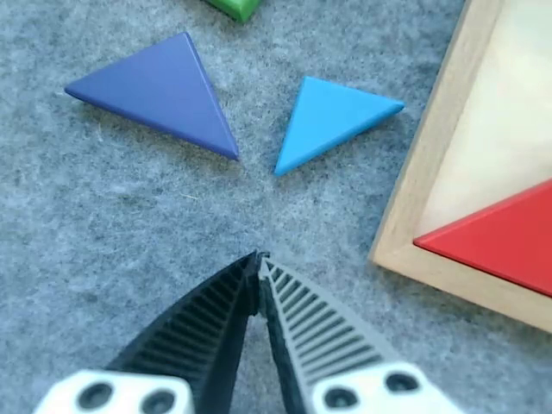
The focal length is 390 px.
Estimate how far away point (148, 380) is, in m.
0.07
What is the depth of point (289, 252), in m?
0.13
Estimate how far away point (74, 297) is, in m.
0.14
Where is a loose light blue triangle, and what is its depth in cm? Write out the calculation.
Pixel: (332, 116)
Edges: (307, 77), (341, 142)
Size in pixels = √((341 − 307)² + (142 − 77)²) = 73 px
Real size ≈ 2.4 cm
Distance = focal length × real size / size in pixels = 390 × 2.4 / 73 = 12.8 cm
